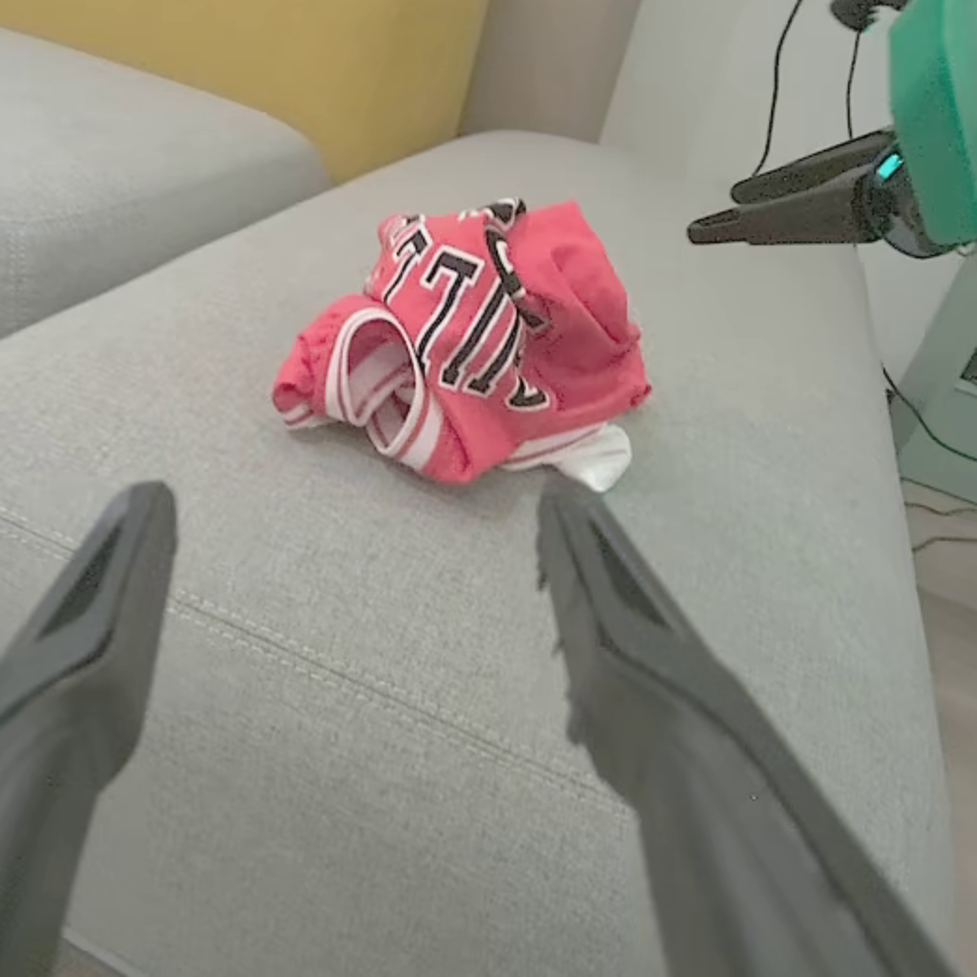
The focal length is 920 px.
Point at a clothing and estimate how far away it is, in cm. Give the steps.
Pixel: (472, 358)
Endpoints: (303, 332), (639, 348)
Size in pixels = √((639 - 303)² + (348 - 332)²) = 336 px
Real size ≈ 16.1 cm
Depth = focal length × real size / size in pixels = 920 × 16.1 / 336 = 44.1 cm
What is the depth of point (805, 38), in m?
1.34
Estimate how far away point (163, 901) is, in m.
0.42
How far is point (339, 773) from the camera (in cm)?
36.3
